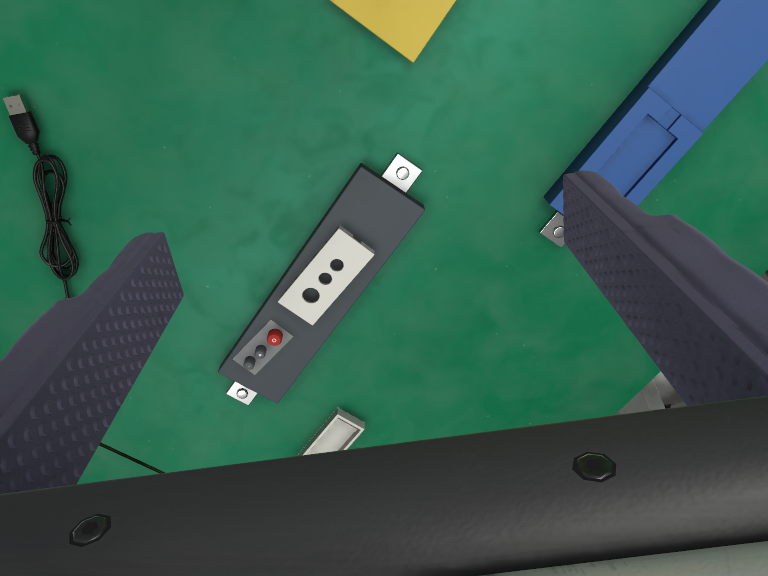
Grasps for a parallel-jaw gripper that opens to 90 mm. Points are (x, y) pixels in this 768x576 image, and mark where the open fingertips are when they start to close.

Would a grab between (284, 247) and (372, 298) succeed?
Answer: Yes

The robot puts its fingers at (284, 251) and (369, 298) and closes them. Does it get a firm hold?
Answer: Yes

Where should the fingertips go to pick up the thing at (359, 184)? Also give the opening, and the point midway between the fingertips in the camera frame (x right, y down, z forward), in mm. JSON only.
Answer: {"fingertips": [[279, 255], [364, 306]], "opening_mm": 83, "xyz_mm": [-50, -5, 514]}

